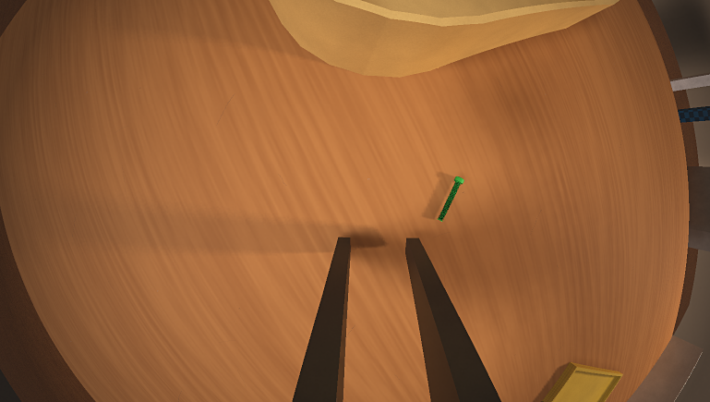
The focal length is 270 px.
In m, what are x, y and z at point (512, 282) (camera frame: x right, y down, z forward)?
(0.121, 0.063, 0.179)

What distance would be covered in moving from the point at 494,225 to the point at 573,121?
12.8 centimetres

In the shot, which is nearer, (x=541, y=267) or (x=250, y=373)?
(x=250, y=373)

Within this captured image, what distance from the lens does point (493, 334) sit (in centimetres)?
18.1

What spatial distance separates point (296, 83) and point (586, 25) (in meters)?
0.310

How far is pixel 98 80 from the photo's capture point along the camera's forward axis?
12.7cm

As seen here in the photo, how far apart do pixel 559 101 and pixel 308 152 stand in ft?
0.680

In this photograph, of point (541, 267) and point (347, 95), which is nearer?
point (347, 95)

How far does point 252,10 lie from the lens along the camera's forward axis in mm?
140

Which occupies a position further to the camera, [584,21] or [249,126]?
[584,21]

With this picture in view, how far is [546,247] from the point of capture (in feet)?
0.593

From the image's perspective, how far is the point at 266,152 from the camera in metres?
0.150

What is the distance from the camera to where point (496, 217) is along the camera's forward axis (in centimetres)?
17.1

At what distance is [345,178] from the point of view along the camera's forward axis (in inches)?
6.17

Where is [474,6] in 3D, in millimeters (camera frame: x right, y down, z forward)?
(88, -147, 154)

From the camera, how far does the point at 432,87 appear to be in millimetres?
158

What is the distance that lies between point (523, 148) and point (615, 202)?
156mm
